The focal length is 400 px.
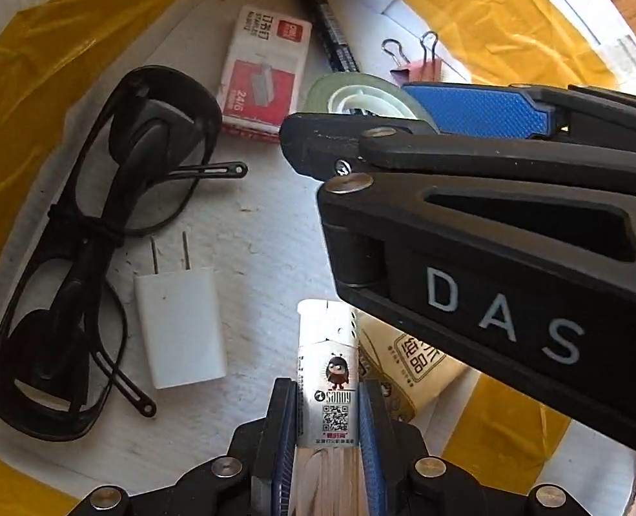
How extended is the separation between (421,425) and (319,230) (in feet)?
0.355

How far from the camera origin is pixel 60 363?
112 mm

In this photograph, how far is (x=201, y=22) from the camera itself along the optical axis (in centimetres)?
16.6

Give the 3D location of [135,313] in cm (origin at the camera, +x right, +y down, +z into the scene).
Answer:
(-7.3, 2.1, 14.6)

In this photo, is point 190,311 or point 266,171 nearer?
point 190,311

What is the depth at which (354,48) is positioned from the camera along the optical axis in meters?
0.202

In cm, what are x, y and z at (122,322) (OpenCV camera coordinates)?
(-7.8, 2.4, 14.3)

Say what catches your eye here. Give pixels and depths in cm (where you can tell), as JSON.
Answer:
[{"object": "white charger plug", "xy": [181, 332], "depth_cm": 13.4}, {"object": "tape roll", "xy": [362, 97]}, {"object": "clear lighter", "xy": [330, 377]}]

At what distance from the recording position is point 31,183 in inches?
4.51

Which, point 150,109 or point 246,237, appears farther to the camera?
point 246,237

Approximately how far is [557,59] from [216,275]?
0.724 ft

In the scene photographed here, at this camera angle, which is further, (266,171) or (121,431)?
(266,171)

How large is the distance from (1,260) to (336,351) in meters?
0.126

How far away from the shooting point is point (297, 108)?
0.594 feet

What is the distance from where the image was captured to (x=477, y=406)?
0.178 metres

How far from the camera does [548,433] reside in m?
0.136

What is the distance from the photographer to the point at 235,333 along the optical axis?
0.531 feet

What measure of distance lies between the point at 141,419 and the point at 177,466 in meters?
0.025
